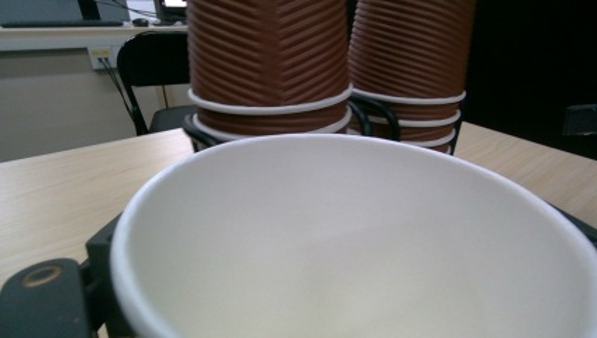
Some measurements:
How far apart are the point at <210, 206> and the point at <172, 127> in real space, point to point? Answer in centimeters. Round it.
about 117 cm
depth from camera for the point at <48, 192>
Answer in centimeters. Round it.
about 34 cm
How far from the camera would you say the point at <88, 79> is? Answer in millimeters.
about 1295 mm
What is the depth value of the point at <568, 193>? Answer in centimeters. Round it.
about 35 cm
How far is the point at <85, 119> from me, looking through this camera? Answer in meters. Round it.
about 1.35 m
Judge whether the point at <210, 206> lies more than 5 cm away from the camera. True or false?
true
